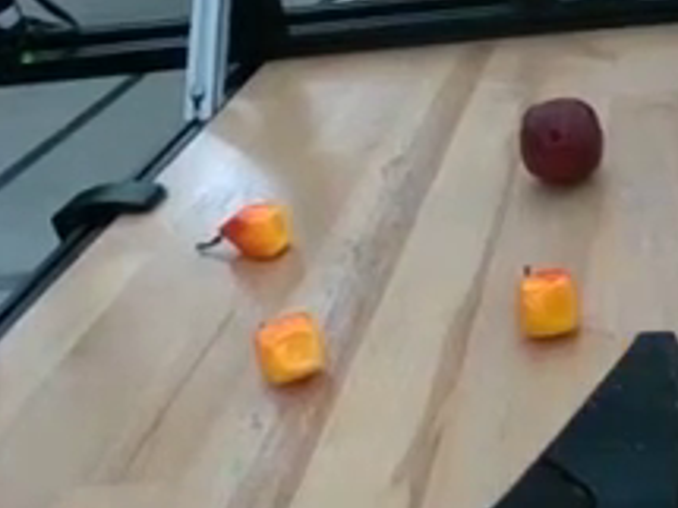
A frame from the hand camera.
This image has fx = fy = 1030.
Question: Tell me the distance between the camera and the surface at x=80, y=313.
Answer: 53.4 centimetres

Question: Estimate the distance from the camera to the surface at x=654, y=257.
Answer: 44.9 centimetres

Question: The surface at x=55, y=26 — depth?
Answer: 91.4 centimetres

